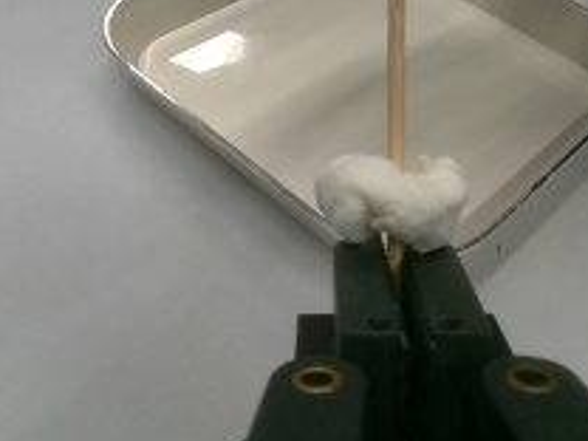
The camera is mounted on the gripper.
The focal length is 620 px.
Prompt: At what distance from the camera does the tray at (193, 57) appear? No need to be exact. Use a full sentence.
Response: The camera depth at the tray at (193, 57) is 23 centimeters.

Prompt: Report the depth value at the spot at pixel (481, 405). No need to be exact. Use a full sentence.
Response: The camera depth at the spot at pixel (481, 405) is 6 centimeters.

